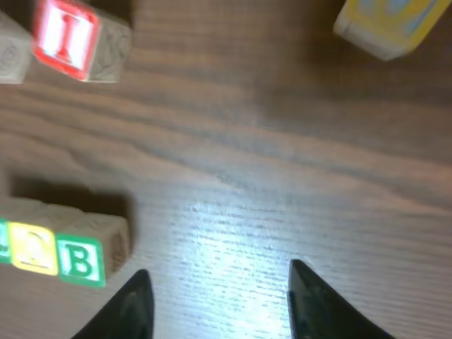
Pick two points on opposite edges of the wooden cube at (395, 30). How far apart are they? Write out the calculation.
Real span ≈ 3.5 cm
Edges: (334, 30), (430, 30)
Span in the image = 430 - 334 = 96 px
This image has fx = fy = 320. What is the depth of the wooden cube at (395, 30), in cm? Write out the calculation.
Distance from the camera = focal length × real span / span in the image = 320 × 3.5 / 96 = 11.7 cm
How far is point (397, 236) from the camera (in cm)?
15.9
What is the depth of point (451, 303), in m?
0.160
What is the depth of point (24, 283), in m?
0.235
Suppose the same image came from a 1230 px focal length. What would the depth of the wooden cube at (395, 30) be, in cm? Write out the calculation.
Distance from the camera = focal length × real span / span in the image = 1230 × 3.5 / 96 = 44.8 cm
